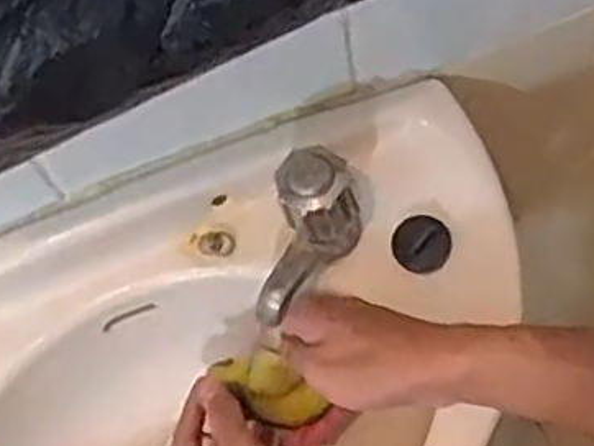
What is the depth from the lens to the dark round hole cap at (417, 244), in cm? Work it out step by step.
Opposite edges: (390, 244), (452, 244)
Real size across the line of sight ≈ 4.1 cm
Apparent size = 452 − 390 = 62 px
Focal length ≈ 980 px
Depth = focal length × real size / apparent size = 980 × 4.1 / 62 = 64.8 cm
